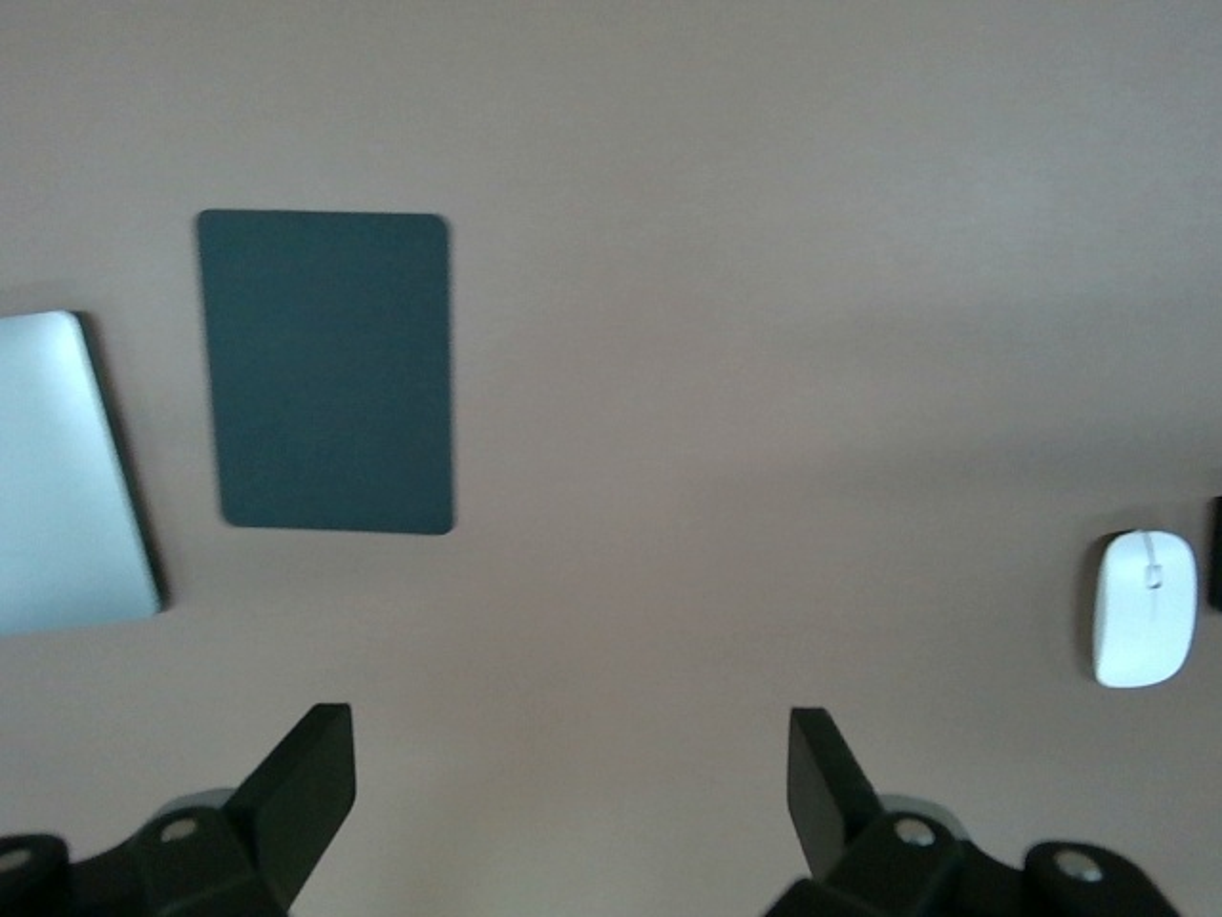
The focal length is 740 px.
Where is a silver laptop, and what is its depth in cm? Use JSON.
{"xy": [73, 562], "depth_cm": 50.9}
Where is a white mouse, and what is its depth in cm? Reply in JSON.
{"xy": [1148, 574], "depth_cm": 48.0}
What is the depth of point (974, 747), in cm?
53.4
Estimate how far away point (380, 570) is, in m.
0.514
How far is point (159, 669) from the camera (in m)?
0.535
